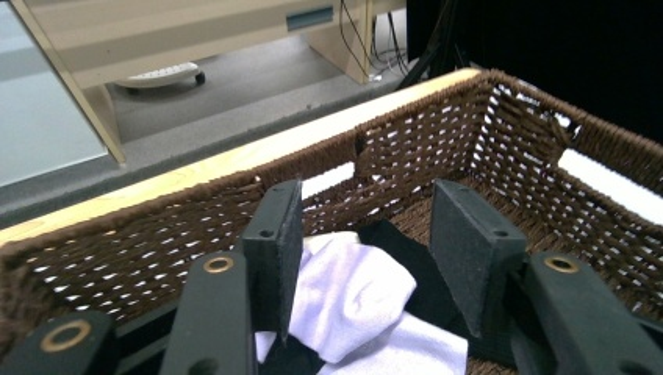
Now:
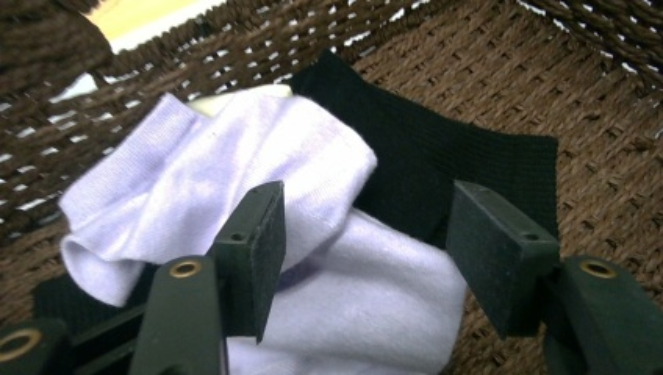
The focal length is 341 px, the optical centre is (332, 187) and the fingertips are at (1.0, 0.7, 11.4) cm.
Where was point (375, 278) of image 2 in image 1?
[417, 348]
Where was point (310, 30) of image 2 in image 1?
[370, 202]
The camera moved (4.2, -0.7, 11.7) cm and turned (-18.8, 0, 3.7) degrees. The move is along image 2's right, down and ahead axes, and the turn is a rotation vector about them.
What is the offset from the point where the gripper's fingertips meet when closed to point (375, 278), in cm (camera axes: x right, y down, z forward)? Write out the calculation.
Same point in image 1: (417, 348)
Lens distortion: small
Corrected for the turn = (417, 348) rotated by (18.8, 0, -3.7) degrees = (415, 221)
Disparity in y = 221 − 278 = -57 px
Pixels from centre = 221 − 187 = 34 px
Depth = (focal length × move down − pixels from centre × move ahead) / disparity = (341 × (-0.7) − 34 × 11.7) / (-57) = (-238.7 − 397.8) / (-57) = -636.5 / (-57) = 11.2 cm
Right of the camera = (x − centre x) × depth / focal length = (375 − 332) × 11.2 / 341 = 1.4 cm
Down from the camera = (y − centre y) × depth / focal length = (278 − 187) × 11.2 / 341 = 3.0 cm
Offset = (right, down, depth) − fingertips = (1.4, 3.0, 11.2) − (1.0, 0.7, 11.4) = (0.4, 2.3, -0.2) cm
Is that point where the fingertips would close? no
